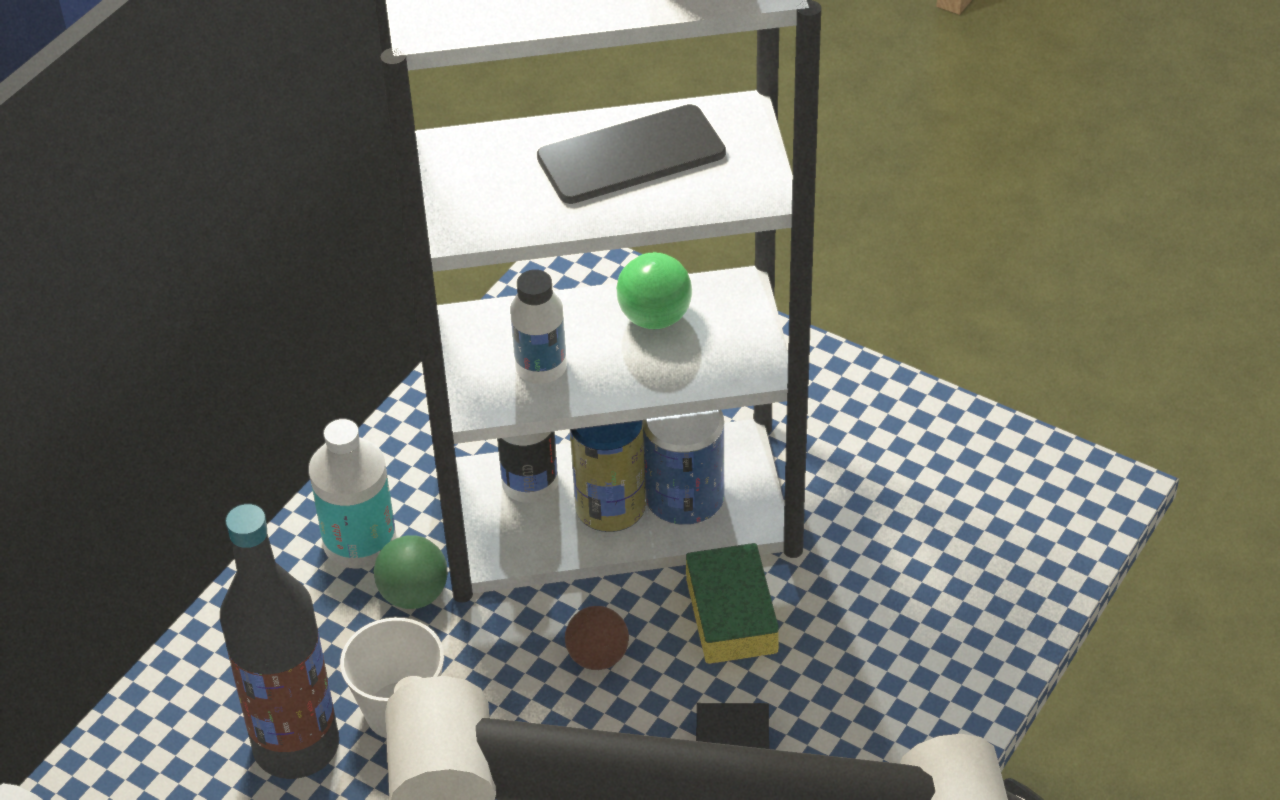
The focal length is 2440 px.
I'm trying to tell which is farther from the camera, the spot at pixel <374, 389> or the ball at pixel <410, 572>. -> the spot at pixel <374, 389>
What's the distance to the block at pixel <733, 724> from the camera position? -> about 2.1 m
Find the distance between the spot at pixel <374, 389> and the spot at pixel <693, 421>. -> about 0.7 m
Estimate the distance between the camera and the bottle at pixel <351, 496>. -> about 2.2 m
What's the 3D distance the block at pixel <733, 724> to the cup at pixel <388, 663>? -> about 0.3 m
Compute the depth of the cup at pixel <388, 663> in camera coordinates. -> about 2.1 m
